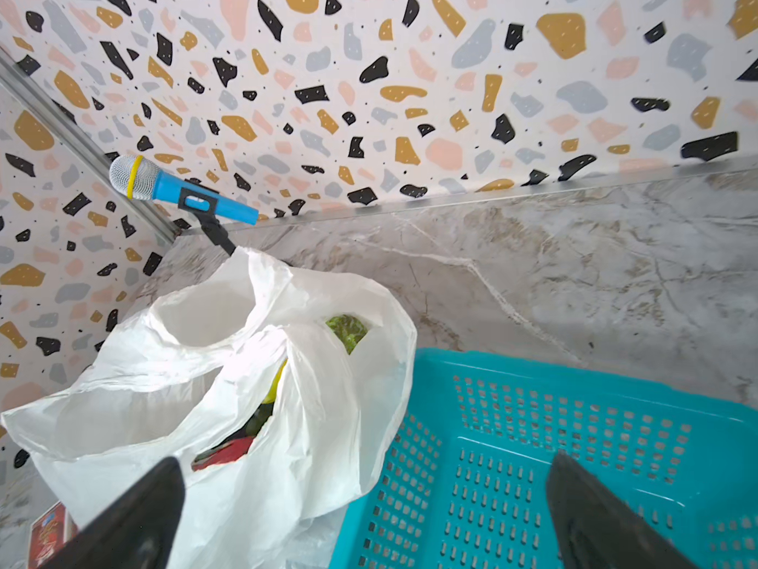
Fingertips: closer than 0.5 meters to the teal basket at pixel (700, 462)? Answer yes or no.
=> Yes
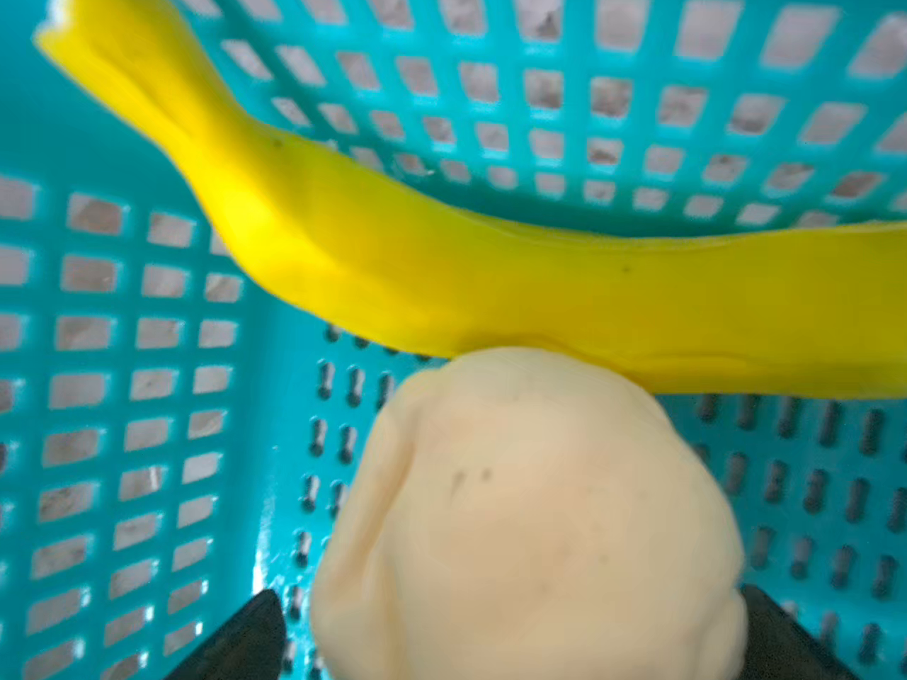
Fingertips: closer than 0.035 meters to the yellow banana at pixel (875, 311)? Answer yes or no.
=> No
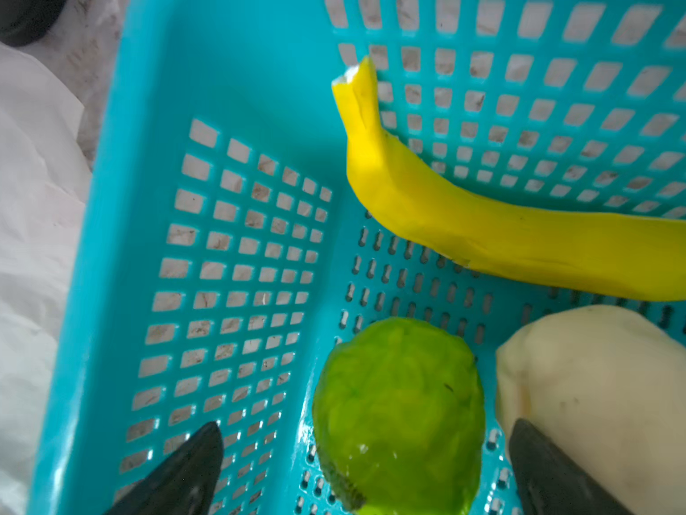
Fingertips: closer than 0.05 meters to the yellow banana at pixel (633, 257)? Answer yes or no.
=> No
